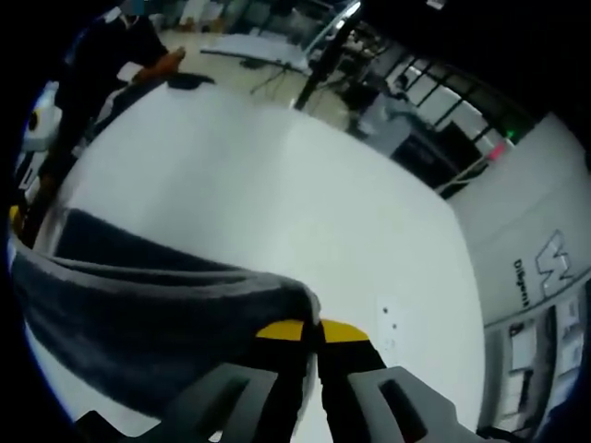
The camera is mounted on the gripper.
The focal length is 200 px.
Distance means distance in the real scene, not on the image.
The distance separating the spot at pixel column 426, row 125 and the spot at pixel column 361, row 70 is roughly 2.877m.
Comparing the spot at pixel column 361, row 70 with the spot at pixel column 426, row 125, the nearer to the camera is the spot at pixel column 426, row 125.
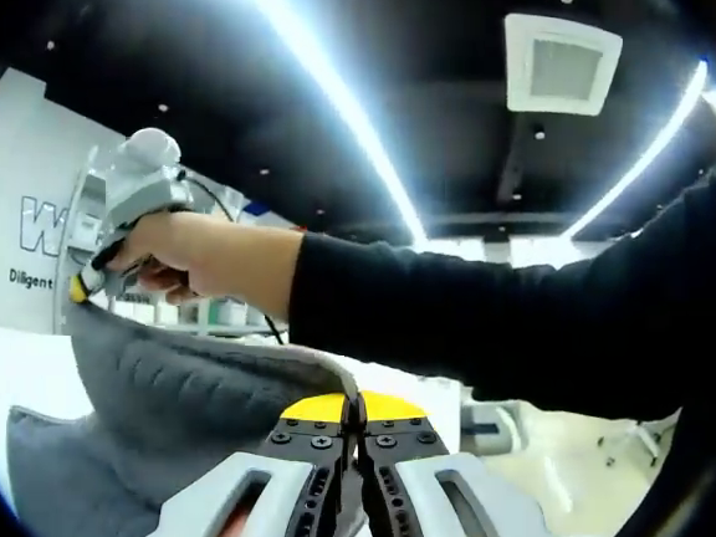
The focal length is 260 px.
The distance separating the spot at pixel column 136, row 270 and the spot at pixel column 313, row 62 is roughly 1.941m.
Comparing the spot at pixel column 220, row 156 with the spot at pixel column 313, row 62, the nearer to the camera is the spot at pixel column 313, row 62.
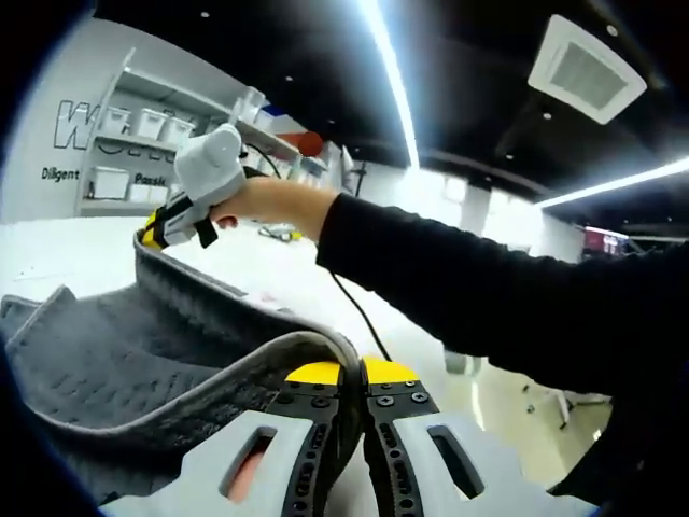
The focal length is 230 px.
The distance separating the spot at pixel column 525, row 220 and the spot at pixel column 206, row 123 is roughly 6.286m.
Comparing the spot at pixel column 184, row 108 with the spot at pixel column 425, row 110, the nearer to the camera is the spot at pixel column 184, row 108.
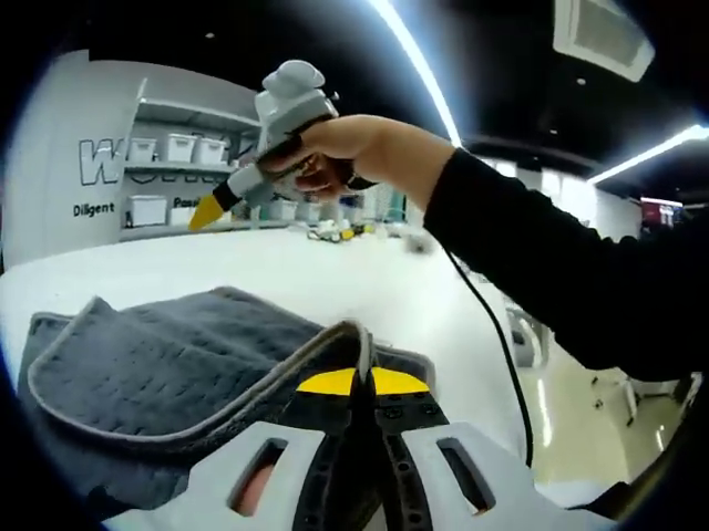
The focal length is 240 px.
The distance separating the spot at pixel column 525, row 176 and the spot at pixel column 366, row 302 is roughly 5.418m.
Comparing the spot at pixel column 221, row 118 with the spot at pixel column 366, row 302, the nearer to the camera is the spot at pixel column 366, row 302.
